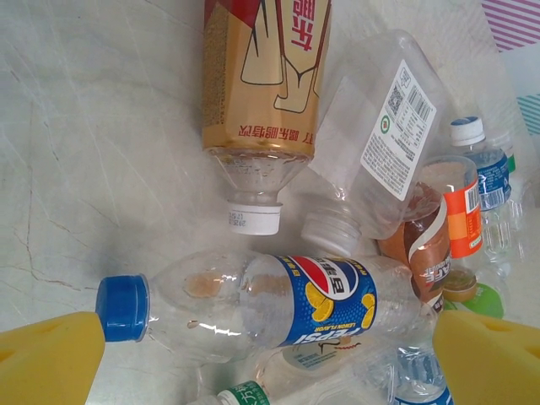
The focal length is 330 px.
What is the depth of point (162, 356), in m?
0.206
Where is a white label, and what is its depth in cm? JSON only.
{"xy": [394, 147], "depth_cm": 24.0}
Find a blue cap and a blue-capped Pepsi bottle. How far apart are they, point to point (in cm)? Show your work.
Blue cap: pixel (122, 299), depth ≈ 14.9 cm
Blue-capped Pepsi bottle: pixel (220, 305), depth ≈ 16.4 cm
Offset in the image plane ≈ 4.3 cm
Depth offset = 16.4 - 14.9 = 1.5 cm
Distance = sqrt(offset in the image plane^2 + depth offset^2) = sqrt(4.3^2 + 1.5^2) = 4.6 cm
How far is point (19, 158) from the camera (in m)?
0.157
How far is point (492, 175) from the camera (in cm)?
32.2
